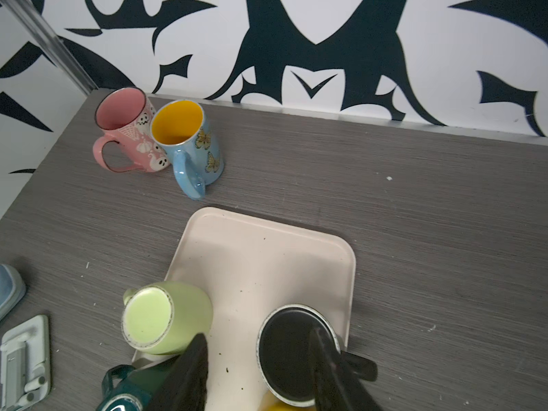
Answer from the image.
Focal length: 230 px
In image coordinates, must the handle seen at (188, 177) move up or down to reach the pink mug seen at (124, 112)?
1. down
2. up
-> 2.
The blue mug seen at (181, 133) narrower than 4 centimeters?
1. No
2. Yes
-> 1.
Is the green mug seen at (167, 311) supposed to come closer to the camera or go farther from the camera to get to the blue mug seen at (181, 133)?
1. farther
2. closer
-> 1.
Relative to the photo, should the tray seen at (261, 264) be pushed down or up so it arrives at the handle?
1. down
2. up
-> 2.
With respect to the camera, is the pink mug seen at (124, 112) moved farther or closer when it's brought to the green mug seen at (167, 311)?
1. farther
2. closer
-> 2.
how far and which way, in camera directions (left/right, up/down, forward/back), is the tray seen at (261, 264) from the blue mug seen at (181, 133)?
1. right 13.5 centimeters, down 20.0 centimeters, back 3.8 centimeters
2. left 13.5 centimeters, down 20.0 centimeters, back 3.8 centimeters
3. left 13.5 centimeters, up 20.0 centimeters, back 3.8 centimeters
4. right 13.5 centimeters, up 20.0 centimeters, back 3.8 centimeters
-> 1.
